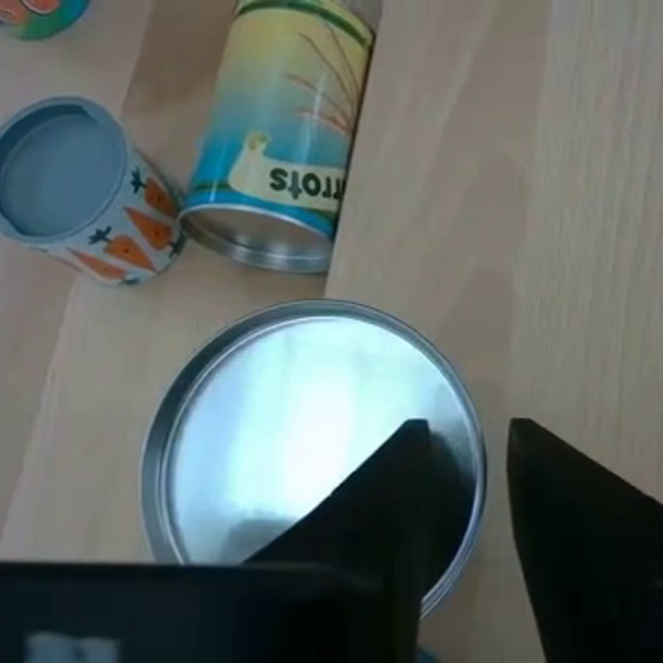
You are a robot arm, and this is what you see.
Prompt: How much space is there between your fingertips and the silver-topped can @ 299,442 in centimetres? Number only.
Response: 3.4

